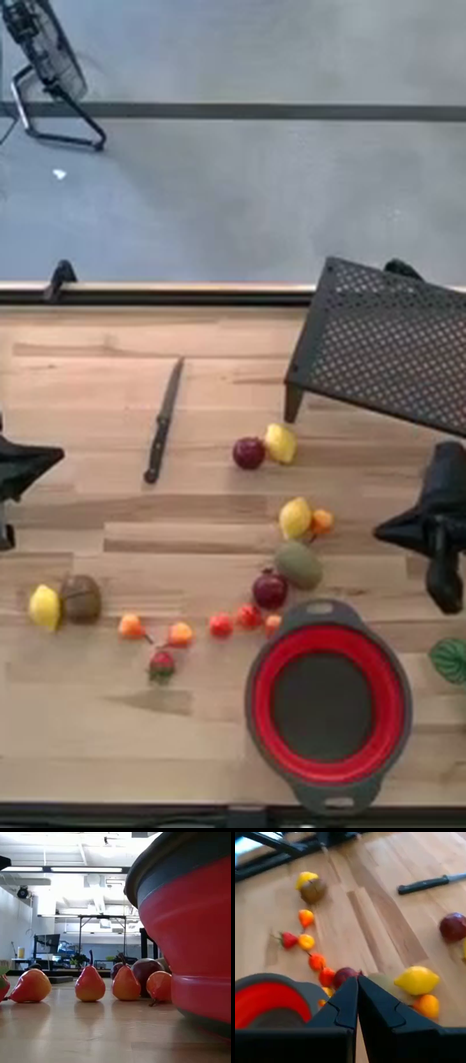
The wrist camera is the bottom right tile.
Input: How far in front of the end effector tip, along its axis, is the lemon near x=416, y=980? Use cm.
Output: About 17 cm, forward only.
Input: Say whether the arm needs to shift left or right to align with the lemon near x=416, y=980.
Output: The answer is right.
